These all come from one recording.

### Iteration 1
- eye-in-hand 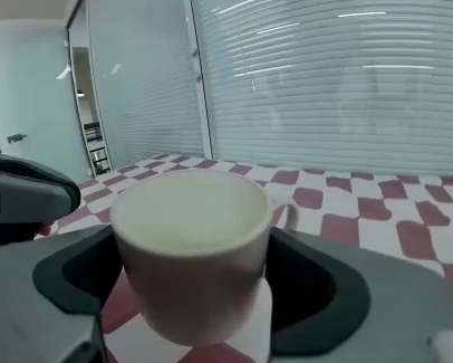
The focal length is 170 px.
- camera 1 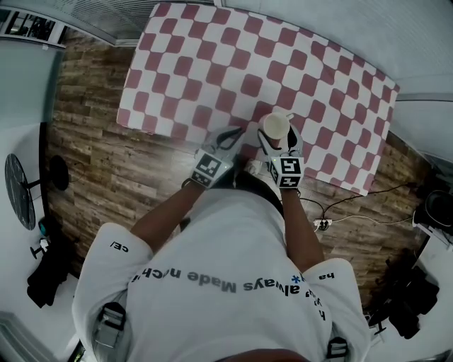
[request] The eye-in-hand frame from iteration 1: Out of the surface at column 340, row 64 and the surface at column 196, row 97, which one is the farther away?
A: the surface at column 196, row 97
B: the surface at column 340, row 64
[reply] A: the surface at column 196, row 97

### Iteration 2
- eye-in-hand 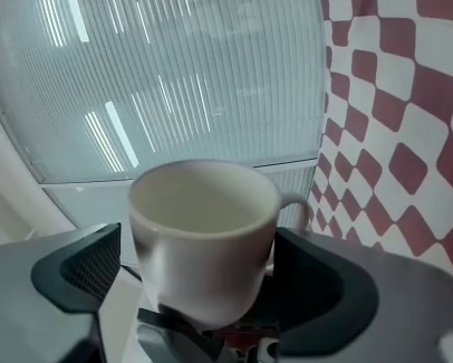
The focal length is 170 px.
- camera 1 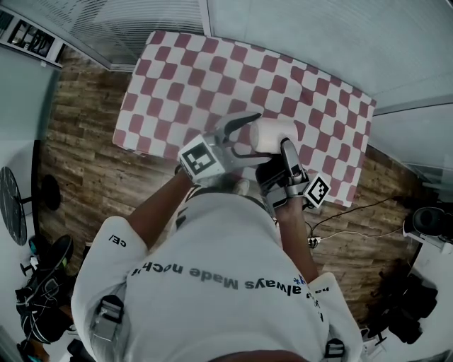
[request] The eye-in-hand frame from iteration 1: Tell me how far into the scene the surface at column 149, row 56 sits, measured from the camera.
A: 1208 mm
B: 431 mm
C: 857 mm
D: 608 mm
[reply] D: 608 mm
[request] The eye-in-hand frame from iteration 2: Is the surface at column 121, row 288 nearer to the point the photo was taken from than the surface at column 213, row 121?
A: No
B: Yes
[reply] A: No
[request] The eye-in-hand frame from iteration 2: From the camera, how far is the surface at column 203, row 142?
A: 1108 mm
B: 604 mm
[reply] B: 604 mm
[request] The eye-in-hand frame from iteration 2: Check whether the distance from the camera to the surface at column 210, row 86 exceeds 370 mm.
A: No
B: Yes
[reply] B: Yes
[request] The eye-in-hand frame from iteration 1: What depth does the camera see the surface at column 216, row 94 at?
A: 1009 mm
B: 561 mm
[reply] B: 561 mm
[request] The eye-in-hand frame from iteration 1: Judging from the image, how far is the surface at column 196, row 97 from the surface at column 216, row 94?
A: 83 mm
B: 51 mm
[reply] A: 83 mm
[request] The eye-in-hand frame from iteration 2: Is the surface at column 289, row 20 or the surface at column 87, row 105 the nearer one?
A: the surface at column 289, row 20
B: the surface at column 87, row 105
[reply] A: the surface at column 289, row 20
